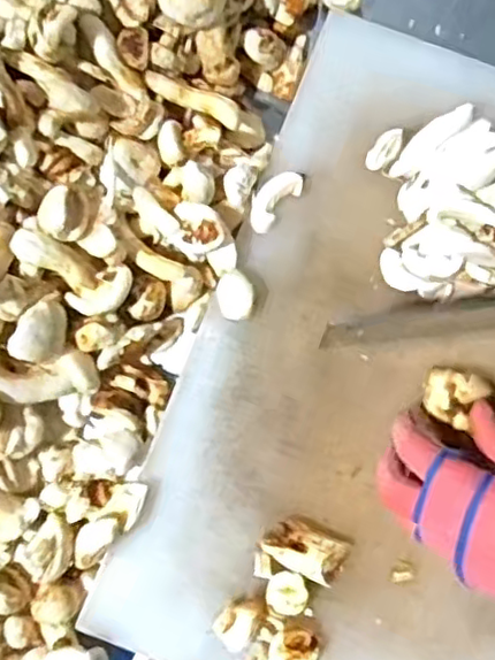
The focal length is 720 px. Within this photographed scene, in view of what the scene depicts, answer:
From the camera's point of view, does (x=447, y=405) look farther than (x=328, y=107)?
No

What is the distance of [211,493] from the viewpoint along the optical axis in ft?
1.62

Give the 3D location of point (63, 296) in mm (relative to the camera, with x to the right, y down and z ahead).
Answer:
(-118, -23, 477)

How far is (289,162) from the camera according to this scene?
0.51 metres

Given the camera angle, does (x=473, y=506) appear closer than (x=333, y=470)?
Yes

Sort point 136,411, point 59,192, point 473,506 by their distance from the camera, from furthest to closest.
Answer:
point 136,411
point 59,192
point 473,506

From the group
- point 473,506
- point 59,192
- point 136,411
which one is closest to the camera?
point 473,506

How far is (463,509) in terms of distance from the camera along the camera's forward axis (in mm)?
409

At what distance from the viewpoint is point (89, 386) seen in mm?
486

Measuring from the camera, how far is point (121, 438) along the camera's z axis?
1.581ft

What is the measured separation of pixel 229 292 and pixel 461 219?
163mm

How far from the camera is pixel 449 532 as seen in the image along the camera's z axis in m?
0.41

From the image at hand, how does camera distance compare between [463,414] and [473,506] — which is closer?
[473,506]

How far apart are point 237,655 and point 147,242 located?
267 mm

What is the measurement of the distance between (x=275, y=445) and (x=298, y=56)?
0.28 metres

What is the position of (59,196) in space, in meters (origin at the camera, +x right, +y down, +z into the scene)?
(-0.116, -0.084, 0.450)

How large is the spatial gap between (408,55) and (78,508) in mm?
388

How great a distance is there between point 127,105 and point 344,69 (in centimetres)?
16.0

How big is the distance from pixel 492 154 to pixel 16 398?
35.0cm

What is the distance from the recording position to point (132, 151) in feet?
1.57

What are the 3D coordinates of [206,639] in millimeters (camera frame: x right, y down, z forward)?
(-25, 196, 486)

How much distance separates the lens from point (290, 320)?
49.8cm

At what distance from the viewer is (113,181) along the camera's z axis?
1.560ft
